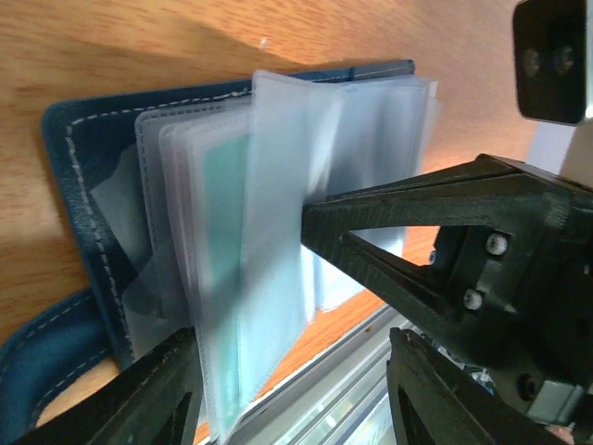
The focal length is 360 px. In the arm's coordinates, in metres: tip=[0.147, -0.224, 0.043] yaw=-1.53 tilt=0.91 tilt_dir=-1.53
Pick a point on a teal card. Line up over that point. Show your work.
Teal card: pixel (222, 270)
Where the gripper would land: (235, 312)
Gap right in the image ≈ -0.003 m
Gap up in the image ≈ 0.017 m
Image right, in the arm's axes = (cos(yaw), sin(yaw)) = (cos(-1.53), sin(-1.53)) = (0.041, -0.999)
Image up, in the arm's axes = (-sin(yaw), cos(yaw)) = (0.999, 0.041)
Move = gap right × image right + gap up × image up = -0.003 × (0.041, -0.999) + 0.017 × (0.999, 0.041) = (0.017, 0.004) m
Target = tip + move = (0.147, -0.224) + (0.017, 0.004) = (0.164, -0.220) m
Distance to move = √(0.017² + 0.004²) = 0.017 m
Lined up already (within 0.02 m)? 0.017 < 0.02, so yes
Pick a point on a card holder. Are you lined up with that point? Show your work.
Card holder: pixel (83, 176)
Where the gripper would land: (235, 312)
Gap right in the image ≈ -0.027 m
Gap up in the image ≈ 0.047 m
Image right, in the arm's axes = (cos(yaw), sin(yaw)) = (cos(-1.53), sin(-1.53)) = (0.041, -0.999)
Image up, in the arm's axes = (-sin(yaw), cos(yaw)) = (0.999, 0.041)
Move = gap right × image right + gap up × image up = -0.027 × (0.041, -0.999) + 0.047 × (0.999, 0.041) = (0.046, 0.029) m
Target = tip + move = (0.147, -0.224) + (0.046, 0.029) = (0.193, -0.195) m
Distance to move = √(0.046² + 0.029²) = 0.054 m
Lined up (within 0.02 m)? 0.054 ≥ 0.02, so no
